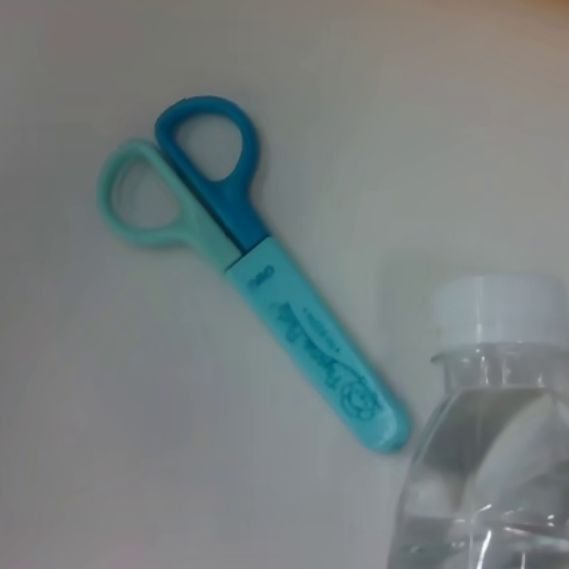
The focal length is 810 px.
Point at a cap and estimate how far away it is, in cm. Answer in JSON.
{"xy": [484, 309], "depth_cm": 18.1}
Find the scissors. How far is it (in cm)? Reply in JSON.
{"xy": [217, 222], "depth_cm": 24.1}
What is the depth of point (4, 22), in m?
0.278
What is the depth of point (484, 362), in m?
0.180
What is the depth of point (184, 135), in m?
0.253
